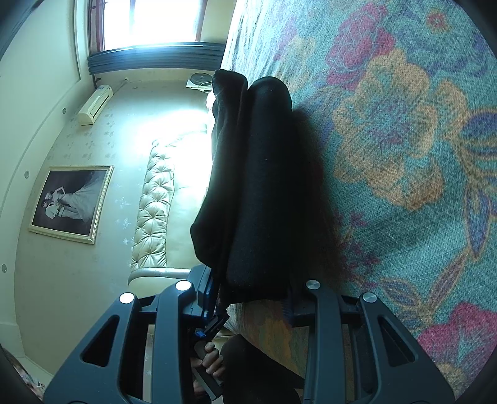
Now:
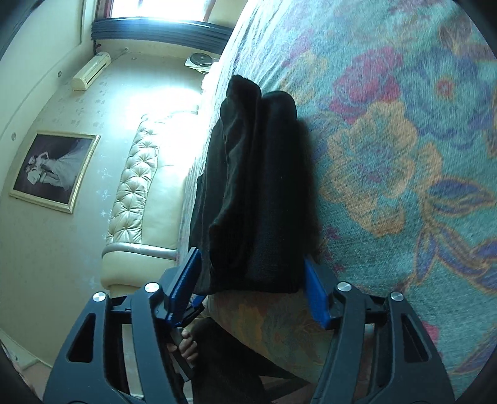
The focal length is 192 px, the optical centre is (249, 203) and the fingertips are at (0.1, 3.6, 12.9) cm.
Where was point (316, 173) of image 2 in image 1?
[327, 155]
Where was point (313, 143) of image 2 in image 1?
[318, 124]
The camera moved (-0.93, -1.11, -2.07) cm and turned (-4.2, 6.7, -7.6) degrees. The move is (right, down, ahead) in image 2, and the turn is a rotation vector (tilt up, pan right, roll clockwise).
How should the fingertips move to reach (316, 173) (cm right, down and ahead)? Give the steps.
In image 1: (327, 155)
Lens distortion: small
Without the rotation = (327, 155) rotated by (4.2, -6.7, 7.6) degrees = (310, 151)
Shift in y = 151 - 173 = -22 px
Pixels from centre = 151 - 203 = -52 px
Depth = (focal length * move down - pixels from centre * move ahead) / shift = (192 * (-1.11) - (-52) * (-2.07)) / (-22) = (-213.12 - 107.64) / (-22) = -320.76 / (-22) = 14.6 cm
Right of the camera ≈ 5.3 cm
Down from the camera ≈ -2.4 cm
Offset = (right, down, depth) - fingertips = (5.3, -2.4, 14.6) - (0.1, 3.6, 12.9) = (5.2, -6.0, 1.7) cm
Between the fingers? no
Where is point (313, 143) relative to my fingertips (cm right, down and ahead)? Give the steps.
In image 1: (318, 124)
Lens distortion: too large to triangulate
Estimated depth ≈ 14.5 cm
Right of the camera ≈ 5.2 cm
Down from the camera ≈ -4.9 cm
Offset = (right, down, depth) - fingertips = (5.2, -4.9, 14.5) - (0.1, 3.6, 12.9) = (5.1, -8.5, 1.6) cm
Between the fingers? no
